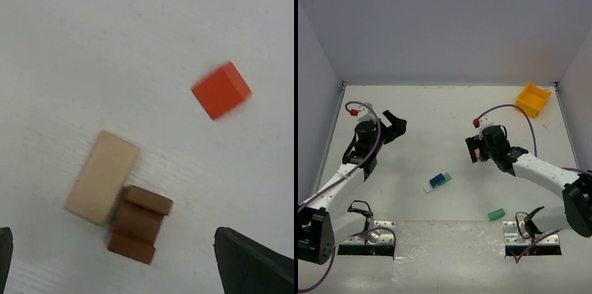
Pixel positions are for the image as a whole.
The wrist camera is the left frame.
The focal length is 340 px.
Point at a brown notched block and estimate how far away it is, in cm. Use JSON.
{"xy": [138, 224], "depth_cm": 21.8}
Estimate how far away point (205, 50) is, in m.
0.24
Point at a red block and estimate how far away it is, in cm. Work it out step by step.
Position in the image: (221, 89)
Endpoints: (201, 105), (242, 76)
Span in the image = sqrt((242 - 201)^2 + (105 - 76)^2) = 50 px
True span ≈ 3.3 cm
Distance = focal length * true span / span in the image = 340 * 3.3 / 50 = 22.4 cm
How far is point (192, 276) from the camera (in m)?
0.24
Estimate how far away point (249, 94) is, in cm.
24.0
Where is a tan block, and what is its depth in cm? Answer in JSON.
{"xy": [102, 176], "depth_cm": 22.2}
